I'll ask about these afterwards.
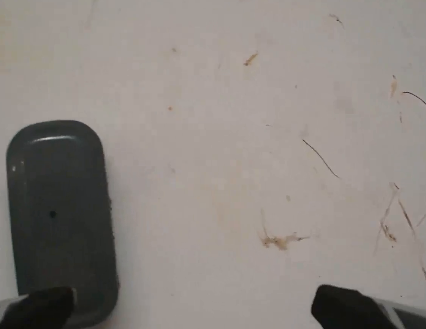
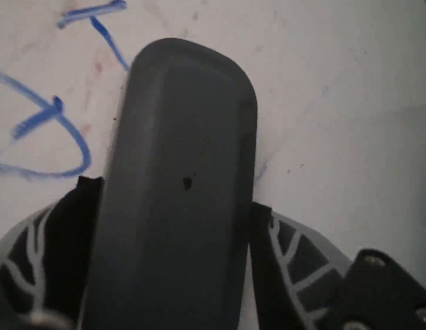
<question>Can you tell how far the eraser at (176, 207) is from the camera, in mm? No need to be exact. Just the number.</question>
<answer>98</answer>
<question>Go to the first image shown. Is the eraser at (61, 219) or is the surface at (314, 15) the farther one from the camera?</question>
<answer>surface at (314, 15)</answer>
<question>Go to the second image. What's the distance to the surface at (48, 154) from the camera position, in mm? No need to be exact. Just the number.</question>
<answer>97</answer>
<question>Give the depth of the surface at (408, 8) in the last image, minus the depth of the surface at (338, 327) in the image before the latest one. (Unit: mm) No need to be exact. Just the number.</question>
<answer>322</answer>
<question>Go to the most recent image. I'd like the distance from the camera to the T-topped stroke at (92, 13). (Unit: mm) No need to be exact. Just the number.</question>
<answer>107</answer>
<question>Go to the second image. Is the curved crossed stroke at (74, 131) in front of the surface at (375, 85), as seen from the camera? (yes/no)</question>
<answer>yes</answer>
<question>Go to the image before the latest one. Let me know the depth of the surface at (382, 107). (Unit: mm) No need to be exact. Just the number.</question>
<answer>291</answer>
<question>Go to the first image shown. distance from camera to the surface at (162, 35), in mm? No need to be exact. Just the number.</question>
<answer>277</answer>
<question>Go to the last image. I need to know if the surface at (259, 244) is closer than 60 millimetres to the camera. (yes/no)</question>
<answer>no</answer>
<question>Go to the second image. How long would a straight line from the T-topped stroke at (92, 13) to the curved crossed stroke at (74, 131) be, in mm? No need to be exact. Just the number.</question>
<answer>51</answer>
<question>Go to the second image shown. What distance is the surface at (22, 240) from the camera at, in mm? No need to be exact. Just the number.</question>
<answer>74</answer>
